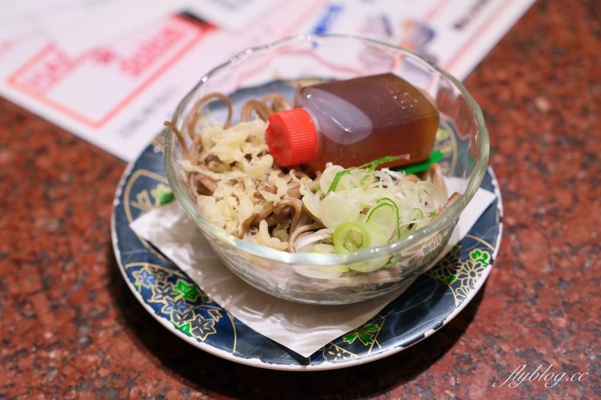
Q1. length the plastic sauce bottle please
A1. ~6.5 centimetres

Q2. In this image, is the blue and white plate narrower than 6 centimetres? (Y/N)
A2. N

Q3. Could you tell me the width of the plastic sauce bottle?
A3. ~3.2 centimetres

